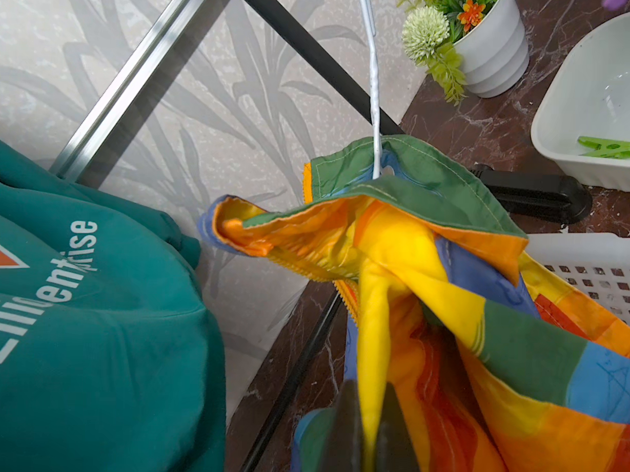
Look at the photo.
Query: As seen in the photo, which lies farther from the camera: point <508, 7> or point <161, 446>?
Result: point <508, 7>
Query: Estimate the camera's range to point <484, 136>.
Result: 0.454 meters
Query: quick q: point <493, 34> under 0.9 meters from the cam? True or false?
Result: true
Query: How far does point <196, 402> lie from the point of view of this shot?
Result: 0.262 meters
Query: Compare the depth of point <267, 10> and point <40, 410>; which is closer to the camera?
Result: point <40, 410>
